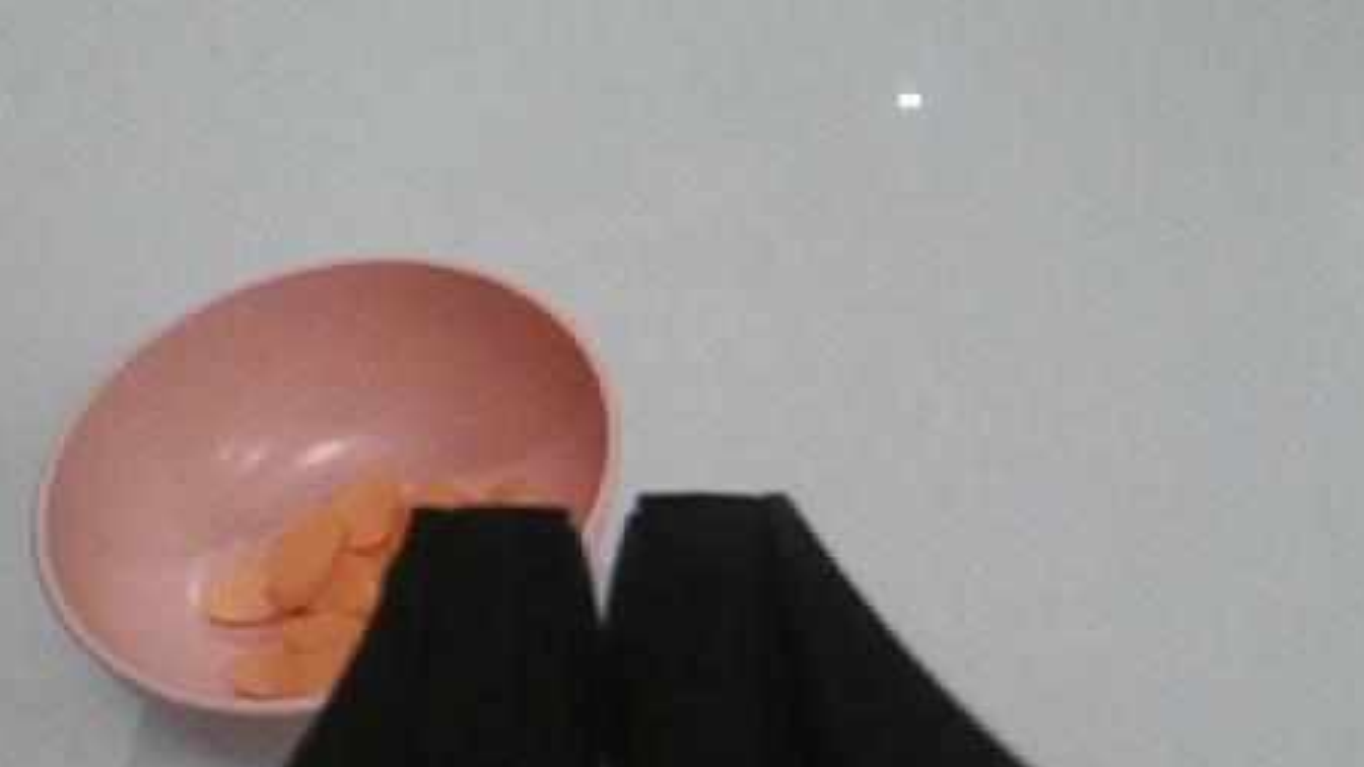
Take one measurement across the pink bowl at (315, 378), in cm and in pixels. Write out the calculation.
Real span ~ 13.3 cm
Edge pixels: (62, 617), (570, 327)
Apparent span = sqrt((570 - 62)**2 + (617 - 327)**2) = 585 px
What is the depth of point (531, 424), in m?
0.392
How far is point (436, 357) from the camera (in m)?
0.401
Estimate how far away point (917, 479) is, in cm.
39.7
